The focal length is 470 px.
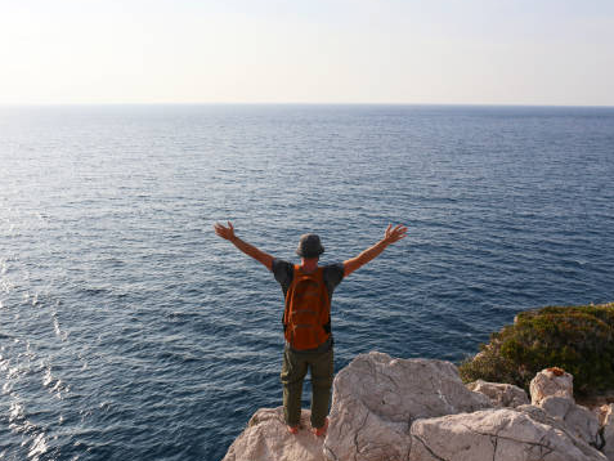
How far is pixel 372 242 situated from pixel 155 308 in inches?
1050

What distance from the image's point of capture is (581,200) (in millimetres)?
76569

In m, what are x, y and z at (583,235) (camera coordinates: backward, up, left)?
(-59.58, -0.58, -35.04)

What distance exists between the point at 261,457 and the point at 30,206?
74.7m

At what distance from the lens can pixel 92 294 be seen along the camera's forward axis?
43973mm

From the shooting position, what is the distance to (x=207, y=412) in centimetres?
2891

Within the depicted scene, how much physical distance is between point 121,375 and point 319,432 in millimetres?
24230

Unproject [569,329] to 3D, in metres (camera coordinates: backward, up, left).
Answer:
(-23.24, -4.85, -12.93)

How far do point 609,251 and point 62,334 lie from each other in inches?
2224

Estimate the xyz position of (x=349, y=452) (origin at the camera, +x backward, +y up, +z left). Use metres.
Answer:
(-10.13, -4.73, -0.91)

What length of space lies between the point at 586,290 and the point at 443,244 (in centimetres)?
1625

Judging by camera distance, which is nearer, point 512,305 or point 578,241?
point 512,305

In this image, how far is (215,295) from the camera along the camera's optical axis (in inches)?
1727

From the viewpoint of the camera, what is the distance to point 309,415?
13.6 m

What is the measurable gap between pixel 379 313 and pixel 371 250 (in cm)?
3139

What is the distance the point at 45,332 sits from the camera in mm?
37696

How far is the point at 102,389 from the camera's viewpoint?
102 ft

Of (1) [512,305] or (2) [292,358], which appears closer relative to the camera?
(2) [292,358]

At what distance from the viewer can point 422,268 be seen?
49412 millimetres

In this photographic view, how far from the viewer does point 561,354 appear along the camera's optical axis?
21.8 metres

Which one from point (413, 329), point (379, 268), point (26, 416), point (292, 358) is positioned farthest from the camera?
point (379, 268)

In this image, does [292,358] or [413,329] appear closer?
[292,358]

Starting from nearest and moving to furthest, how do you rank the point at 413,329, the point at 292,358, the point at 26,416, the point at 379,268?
1. the point at 292,358
2. the point at 26,416
3. the point at 413,329
4. the point at 379,268
